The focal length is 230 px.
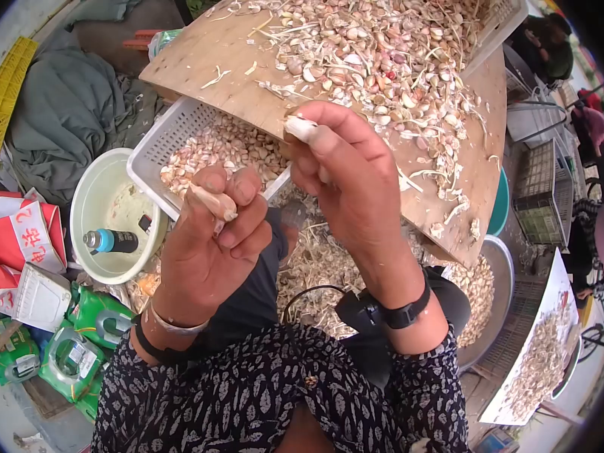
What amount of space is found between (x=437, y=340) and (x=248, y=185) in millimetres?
277

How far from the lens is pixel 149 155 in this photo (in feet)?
1.697

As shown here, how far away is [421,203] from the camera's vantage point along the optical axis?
38.9 centimetres

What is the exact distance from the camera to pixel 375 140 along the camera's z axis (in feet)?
0.485

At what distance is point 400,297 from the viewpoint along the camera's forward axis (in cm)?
20.8

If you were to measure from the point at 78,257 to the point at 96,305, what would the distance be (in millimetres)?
210

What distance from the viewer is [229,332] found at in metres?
0.360

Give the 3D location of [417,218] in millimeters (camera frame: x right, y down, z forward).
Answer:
(212, -15, 388)

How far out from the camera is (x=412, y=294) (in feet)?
0.683

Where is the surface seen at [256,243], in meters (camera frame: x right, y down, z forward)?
(-0.033, 0.012, 0.167)

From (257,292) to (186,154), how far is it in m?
0.505

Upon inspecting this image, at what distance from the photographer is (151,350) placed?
0.202 meters

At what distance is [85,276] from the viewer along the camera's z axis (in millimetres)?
558

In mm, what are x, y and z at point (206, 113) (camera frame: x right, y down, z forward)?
(-293, -356, 618)

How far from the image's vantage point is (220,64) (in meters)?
0.381
